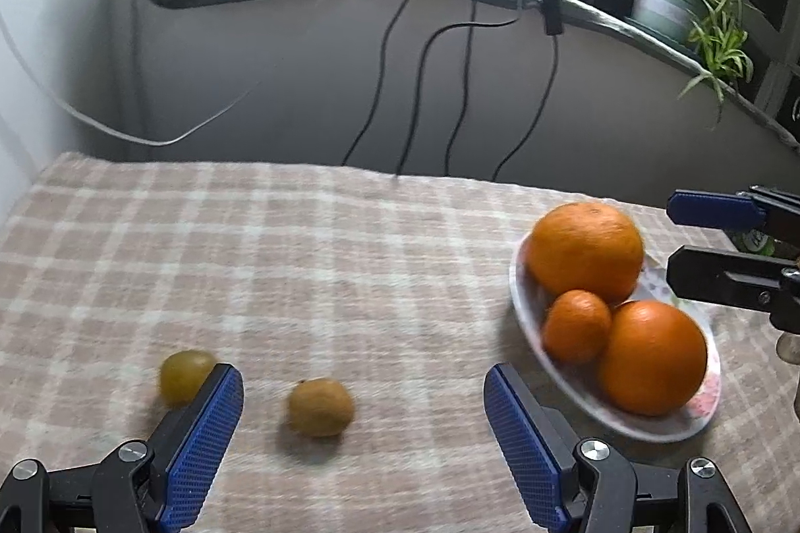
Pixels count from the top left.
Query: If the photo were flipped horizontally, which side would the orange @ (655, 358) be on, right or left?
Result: Left.
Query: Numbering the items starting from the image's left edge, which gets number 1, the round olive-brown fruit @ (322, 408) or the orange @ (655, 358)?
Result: The round olive-brown fruit.
